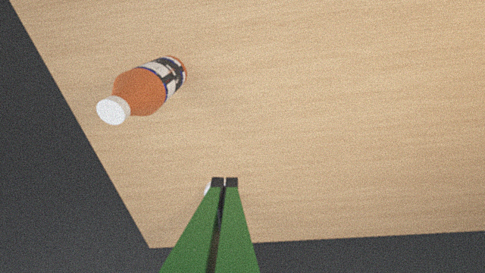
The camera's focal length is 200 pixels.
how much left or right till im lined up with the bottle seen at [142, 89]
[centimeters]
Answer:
Maybe 11.8 cm to the left.
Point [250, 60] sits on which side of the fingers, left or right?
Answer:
Going by the photo, right.
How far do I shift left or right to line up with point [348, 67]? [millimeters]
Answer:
Around 213 mm to the right.
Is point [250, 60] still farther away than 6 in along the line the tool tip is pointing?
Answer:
Yes.
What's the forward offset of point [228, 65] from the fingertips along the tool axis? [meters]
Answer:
Point [228, 65] is 0.325 m ahead.
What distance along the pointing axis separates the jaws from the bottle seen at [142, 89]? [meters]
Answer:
Estimated 0.164 m.
